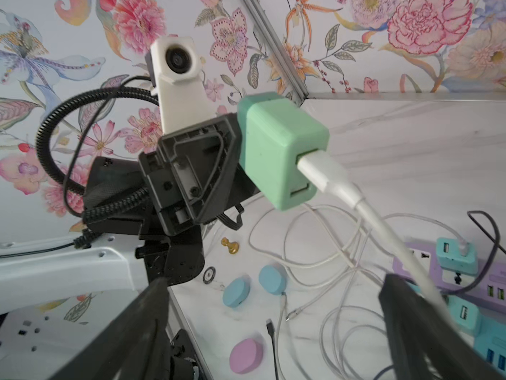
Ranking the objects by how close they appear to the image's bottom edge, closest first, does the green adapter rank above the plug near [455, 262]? no
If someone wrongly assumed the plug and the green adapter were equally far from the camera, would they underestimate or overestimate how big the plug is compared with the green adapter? underestimate
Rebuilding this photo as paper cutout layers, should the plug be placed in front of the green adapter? no
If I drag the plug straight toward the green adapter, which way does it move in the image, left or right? left
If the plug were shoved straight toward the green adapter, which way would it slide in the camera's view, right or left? left
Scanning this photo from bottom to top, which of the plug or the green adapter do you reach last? the green adapter
